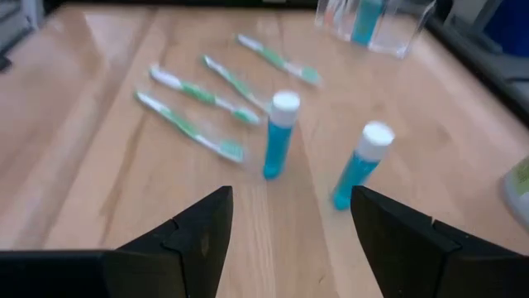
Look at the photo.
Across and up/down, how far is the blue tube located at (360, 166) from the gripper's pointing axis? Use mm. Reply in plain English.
The alignment correction needed for the blue tube located at (360, 166) in the end effector's frame is 63 mm to the right and 29 mm down.
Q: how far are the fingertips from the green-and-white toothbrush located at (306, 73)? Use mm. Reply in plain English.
The distance separating the green-and-white toothbrush located at (306, 73) from the fingertips is 305 mm.
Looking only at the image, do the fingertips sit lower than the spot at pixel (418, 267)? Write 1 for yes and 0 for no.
0.
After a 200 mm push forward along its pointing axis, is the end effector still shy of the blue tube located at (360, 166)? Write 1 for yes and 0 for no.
0
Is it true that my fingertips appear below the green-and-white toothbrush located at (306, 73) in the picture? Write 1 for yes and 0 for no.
1.
